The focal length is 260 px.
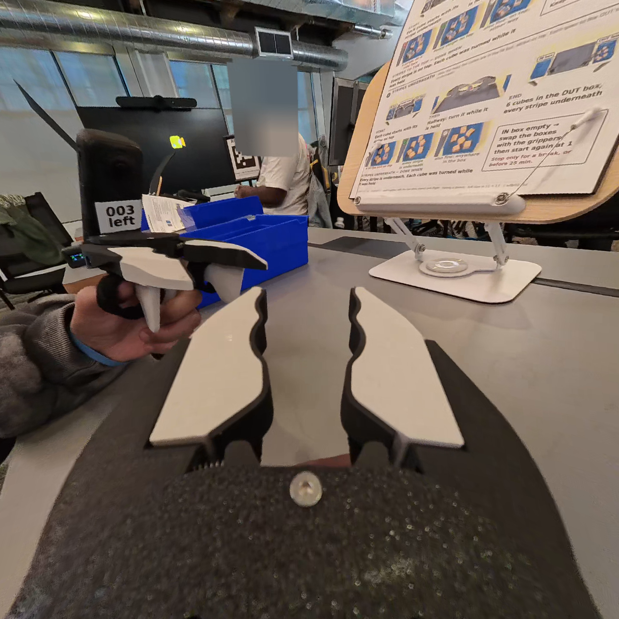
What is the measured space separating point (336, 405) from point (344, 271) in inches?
13.08

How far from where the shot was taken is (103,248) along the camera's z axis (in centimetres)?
19.8

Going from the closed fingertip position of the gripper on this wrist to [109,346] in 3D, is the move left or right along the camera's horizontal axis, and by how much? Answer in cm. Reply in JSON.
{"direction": "left", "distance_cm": 20.1}

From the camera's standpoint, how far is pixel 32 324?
263 mm

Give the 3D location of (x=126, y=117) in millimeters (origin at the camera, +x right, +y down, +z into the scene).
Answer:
(-2162, -2277, 3075)

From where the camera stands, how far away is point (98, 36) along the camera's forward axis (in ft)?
10.345

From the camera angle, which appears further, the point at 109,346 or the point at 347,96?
the point at 347,96

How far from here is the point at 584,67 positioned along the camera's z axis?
0.236m

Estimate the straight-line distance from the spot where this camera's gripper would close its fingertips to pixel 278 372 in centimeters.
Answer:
15.9

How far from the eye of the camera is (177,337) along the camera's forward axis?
9.99 inches

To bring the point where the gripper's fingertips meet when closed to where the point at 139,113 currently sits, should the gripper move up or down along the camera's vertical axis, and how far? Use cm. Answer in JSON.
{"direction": "up", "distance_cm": 235.4}

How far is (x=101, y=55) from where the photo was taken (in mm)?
3681

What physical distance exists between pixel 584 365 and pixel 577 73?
0.874 ft

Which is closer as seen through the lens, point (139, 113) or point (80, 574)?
point (80, 574)

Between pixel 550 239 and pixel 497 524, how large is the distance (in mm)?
2085

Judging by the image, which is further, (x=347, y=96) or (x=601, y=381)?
(x=347, y=96)

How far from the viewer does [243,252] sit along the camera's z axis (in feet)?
0.735

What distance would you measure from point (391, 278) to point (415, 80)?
0.279 meters

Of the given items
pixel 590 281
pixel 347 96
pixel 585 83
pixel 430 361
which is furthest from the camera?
pixel 347 96

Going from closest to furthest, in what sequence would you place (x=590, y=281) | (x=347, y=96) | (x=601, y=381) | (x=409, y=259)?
(x=601, y=381) → (x=590, y=281) → (x=409, y=259) → (x=347, y=96)

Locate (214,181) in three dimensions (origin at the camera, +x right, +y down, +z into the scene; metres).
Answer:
(-1.419, -1.911, 3.882)

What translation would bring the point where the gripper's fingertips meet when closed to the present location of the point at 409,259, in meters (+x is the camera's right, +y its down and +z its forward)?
(0.198, -0.090, 0.369)

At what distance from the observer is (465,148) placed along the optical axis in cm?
30.3

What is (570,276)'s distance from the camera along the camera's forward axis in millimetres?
368

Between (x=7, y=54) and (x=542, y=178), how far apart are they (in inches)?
228.39

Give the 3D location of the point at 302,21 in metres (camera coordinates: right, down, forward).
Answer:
(-0.107, -4.656, 4.203)

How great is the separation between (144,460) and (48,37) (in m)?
5.445
